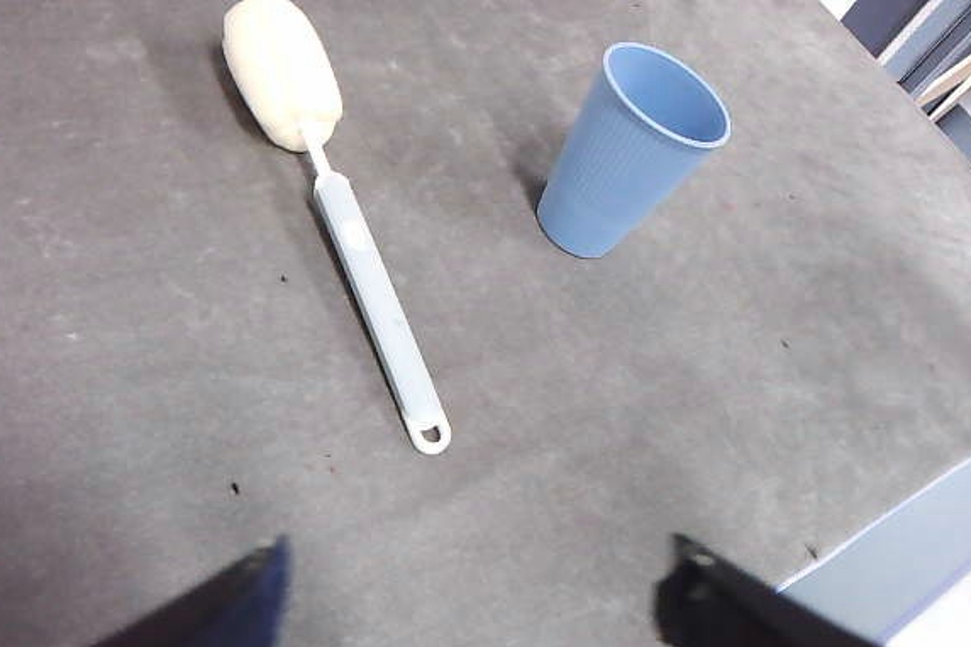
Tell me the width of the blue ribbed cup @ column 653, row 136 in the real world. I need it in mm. 72 millimetres.
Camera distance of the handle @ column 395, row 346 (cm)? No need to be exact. 38 centimetres.
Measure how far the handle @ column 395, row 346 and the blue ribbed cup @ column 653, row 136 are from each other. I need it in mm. 181 millimetres.
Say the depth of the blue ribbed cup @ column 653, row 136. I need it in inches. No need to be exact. 16 inches.
